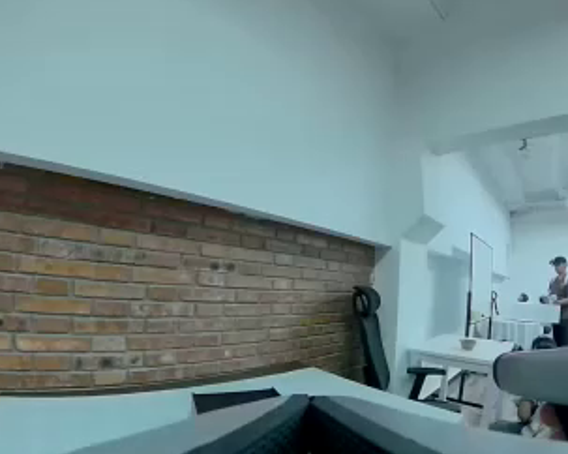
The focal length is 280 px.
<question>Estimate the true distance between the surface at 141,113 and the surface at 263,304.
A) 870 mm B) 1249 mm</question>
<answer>A</answer>
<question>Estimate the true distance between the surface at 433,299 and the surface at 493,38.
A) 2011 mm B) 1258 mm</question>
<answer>A</answer>
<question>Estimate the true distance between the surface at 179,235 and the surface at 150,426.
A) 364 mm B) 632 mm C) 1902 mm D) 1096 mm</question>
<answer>B</answer>
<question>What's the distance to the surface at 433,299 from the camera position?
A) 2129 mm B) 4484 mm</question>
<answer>A</answer>
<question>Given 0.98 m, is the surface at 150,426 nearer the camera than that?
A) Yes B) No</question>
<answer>A</answer>
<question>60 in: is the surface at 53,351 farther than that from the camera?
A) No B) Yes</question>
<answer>A</answer>
